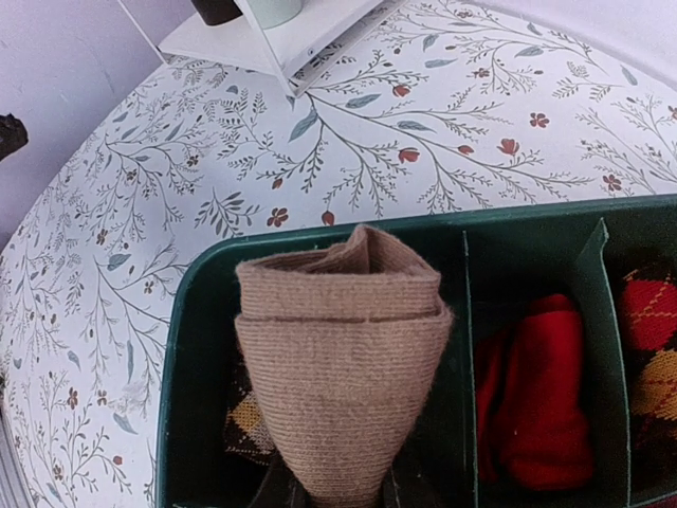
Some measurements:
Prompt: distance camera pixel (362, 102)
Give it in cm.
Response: ~29.0 cm

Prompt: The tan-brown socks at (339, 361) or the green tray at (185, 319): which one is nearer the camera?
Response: the tan-brown socks

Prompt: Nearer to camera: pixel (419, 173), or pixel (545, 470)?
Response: pixel (545, 470)

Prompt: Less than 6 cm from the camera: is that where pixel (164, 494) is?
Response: no

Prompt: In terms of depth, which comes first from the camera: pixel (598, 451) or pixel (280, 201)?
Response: pixel (598, 451)

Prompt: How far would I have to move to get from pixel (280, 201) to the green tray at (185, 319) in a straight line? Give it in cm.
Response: ~13.9 cm

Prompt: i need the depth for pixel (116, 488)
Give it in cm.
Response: ~19.8 cm

